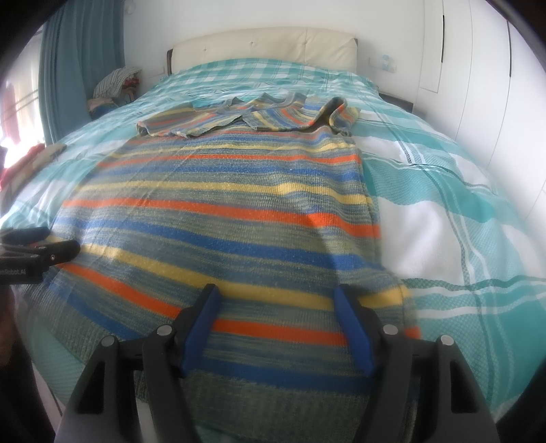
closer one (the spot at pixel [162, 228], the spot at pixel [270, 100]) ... The spot at pixel [162, 228]
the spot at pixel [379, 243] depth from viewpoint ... 119 mm
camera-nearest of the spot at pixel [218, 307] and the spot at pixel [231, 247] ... The spot at pixel [218, 307]
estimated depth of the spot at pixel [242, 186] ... 152 mm
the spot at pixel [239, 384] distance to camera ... 70 mm
